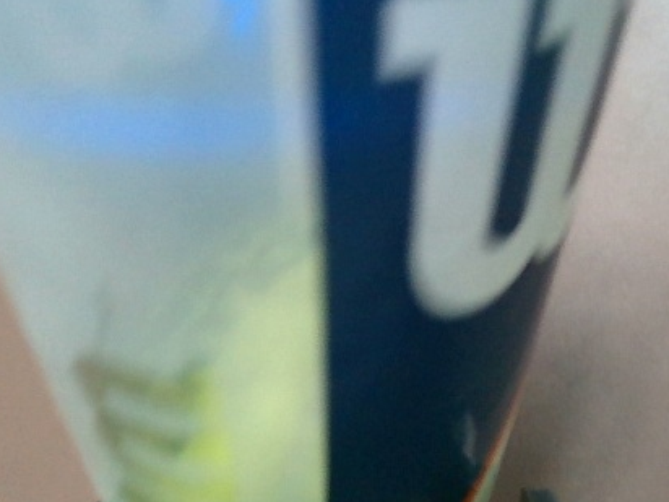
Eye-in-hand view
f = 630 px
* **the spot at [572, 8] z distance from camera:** 8.8 cm
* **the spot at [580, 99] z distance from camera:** 13.6 cm
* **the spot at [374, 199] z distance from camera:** 7.4 cm
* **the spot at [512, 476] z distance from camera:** 21.7 cm
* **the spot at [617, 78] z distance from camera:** 48.0 cm
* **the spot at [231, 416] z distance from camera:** 8.6 cm
